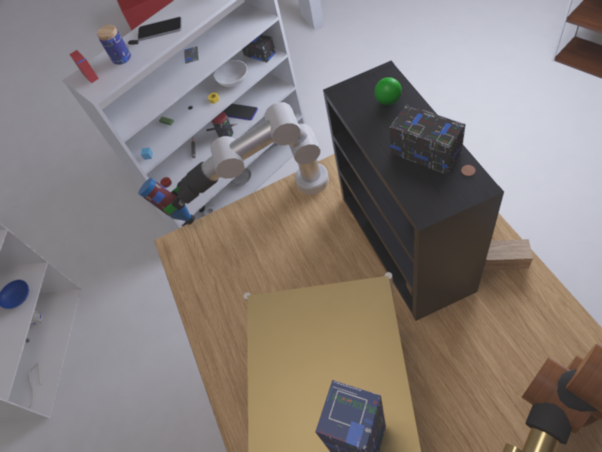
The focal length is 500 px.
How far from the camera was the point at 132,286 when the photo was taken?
2.25 meters

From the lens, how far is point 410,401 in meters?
0.86

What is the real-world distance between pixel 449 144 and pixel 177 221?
1.47m

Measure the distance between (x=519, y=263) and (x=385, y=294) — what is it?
1.580 ft

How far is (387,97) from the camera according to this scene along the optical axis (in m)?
1.05

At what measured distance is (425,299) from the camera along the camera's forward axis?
3.842ft

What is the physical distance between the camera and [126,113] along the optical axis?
1784mm

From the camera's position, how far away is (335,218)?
4.804 feet

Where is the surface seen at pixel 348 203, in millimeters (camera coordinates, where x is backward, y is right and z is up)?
(-1465, 139, 65)

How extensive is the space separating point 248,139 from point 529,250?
2.492 ft

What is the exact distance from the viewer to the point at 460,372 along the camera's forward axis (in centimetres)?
117.2

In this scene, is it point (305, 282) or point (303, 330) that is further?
point (305, 282)

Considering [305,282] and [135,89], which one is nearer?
[305,282]

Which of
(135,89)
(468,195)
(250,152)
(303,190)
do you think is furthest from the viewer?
(135,89)

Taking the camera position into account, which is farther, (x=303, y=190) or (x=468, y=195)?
(x=303, y=190)

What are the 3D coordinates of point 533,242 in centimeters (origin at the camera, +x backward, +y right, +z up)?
(-202.1, 93.5, -6.8)

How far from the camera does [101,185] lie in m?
2.62

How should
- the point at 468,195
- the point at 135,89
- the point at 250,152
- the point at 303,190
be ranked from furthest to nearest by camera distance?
the point at 135,89 > the point at 303,190 > the point at 250,152 > the point at 468,195

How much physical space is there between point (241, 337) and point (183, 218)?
389 millimetres

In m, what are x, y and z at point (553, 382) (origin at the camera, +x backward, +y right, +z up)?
(-0.816, 0.409, -0.253)

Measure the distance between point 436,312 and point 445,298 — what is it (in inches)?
2.36

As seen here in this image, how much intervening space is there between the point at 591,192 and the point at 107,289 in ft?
6.99

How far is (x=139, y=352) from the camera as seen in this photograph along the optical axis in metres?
2.06
